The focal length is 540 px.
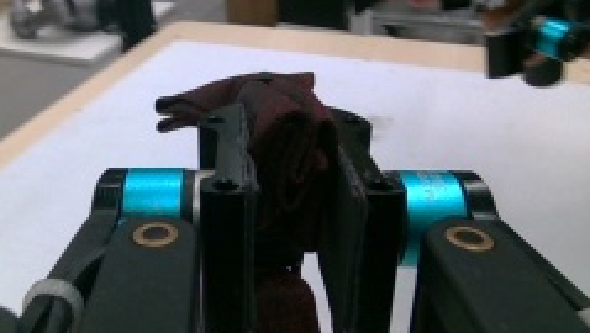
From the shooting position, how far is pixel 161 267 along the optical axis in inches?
2.54

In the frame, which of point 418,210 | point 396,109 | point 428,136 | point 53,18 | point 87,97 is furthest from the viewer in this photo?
point 53,18

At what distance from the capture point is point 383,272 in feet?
0.290

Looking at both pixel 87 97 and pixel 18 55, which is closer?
pixel 87 97

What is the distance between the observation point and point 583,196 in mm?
418

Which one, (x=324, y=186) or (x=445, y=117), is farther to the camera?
(x=445, y=117)

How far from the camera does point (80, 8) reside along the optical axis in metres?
2.242

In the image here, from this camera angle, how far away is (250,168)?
0.289ft

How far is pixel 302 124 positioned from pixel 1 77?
238.0 cm

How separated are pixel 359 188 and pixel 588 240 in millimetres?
349

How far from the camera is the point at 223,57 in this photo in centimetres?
63.0

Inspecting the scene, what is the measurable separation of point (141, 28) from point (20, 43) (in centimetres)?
118.3

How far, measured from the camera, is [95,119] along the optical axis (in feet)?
1.711

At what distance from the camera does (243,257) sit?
8.4cm

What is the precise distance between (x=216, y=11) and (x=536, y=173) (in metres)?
2.442

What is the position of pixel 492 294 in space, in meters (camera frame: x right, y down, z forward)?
(0.022, 0.014, 0.064)

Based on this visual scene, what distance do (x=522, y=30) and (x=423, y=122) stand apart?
0.771 feet

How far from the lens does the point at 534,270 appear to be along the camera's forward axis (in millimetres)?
69

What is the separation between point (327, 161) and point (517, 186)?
358 millimetres

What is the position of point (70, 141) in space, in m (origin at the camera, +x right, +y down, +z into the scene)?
(-0.214, -0.023, 0.489)

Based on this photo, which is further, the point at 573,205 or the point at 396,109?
the point at 396,109

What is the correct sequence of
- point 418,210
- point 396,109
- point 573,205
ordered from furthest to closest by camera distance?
point 396,109 > point 573,205 > point 418,210

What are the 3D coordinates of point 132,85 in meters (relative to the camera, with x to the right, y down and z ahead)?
(-0.183, -0.091, 0.580)
